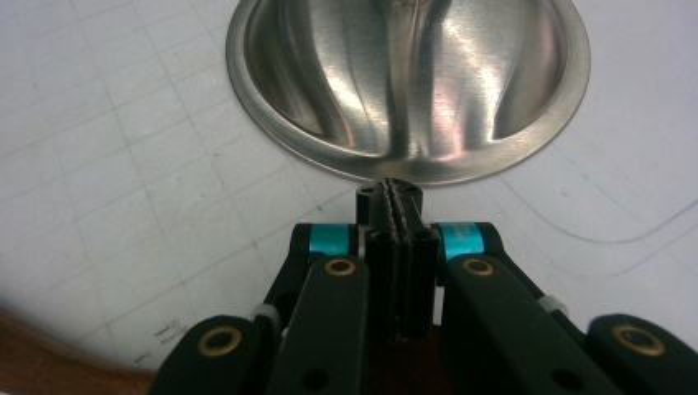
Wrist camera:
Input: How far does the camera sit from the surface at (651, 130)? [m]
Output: ~0.128 meters
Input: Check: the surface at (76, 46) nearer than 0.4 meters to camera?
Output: yes
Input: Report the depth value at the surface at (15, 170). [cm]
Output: ~12.7 centimeters
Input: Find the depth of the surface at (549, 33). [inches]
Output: ~5.6 inches
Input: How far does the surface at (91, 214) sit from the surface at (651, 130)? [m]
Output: ~0.197 meters
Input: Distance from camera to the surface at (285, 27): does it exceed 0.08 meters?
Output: yes
